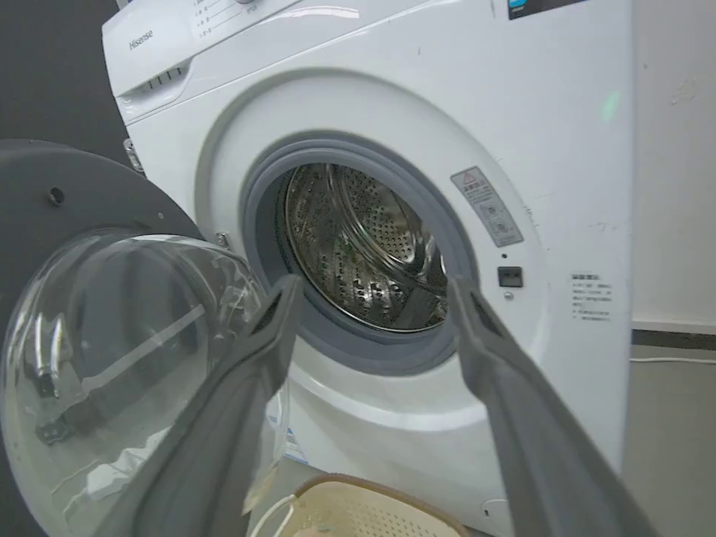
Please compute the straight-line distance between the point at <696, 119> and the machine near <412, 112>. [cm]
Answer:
~61.0 centimeters.
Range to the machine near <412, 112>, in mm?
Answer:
~317 millimeters.
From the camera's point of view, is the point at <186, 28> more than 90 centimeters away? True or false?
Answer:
False.
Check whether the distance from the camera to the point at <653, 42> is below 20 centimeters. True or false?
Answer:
False.
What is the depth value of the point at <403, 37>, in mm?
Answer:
~278 millimeters.
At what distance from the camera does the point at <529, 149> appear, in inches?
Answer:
~10.6 inches.
